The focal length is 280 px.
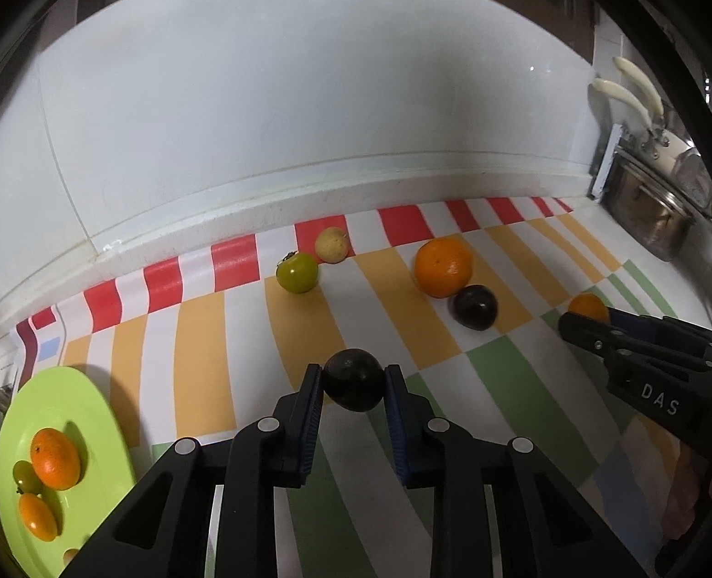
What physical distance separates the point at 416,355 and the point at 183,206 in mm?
208

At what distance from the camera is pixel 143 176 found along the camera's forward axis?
0.157m

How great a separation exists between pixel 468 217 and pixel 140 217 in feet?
1.002

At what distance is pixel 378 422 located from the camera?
13.1 centimetres

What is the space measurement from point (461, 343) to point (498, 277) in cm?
8.0

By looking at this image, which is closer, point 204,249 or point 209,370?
point 209,370

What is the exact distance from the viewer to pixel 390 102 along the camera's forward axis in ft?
0.654

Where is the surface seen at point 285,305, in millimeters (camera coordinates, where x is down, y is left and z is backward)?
(11, 48, -188)

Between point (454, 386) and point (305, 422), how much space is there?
3.87 inches

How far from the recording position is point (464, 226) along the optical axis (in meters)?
0.259

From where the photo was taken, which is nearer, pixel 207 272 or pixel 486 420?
pixel 486 420

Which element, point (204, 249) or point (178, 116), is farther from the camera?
point (204, 249)

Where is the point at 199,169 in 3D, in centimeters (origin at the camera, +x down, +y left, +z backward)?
(-9.4, 11.9, -17.9)

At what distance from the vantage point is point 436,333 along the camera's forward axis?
0.171 meters

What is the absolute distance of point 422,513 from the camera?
0.096m

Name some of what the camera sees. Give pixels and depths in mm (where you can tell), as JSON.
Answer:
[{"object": "green persimmon", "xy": [298, 272], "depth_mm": 184}, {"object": "worktop", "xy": [516, 401], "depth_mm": 134}, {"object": "dark plum", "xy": [353, 384], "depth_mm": 106}, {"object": "green plate", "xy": [95, 401]}, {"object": "large orange", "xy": [443, 266], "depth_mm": 174}, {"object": "pale yellowish fruit", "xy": [331, 244], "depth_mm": 206}]

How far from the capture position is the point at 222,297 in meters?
0.193

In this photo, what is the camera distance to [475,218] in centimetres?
26.6
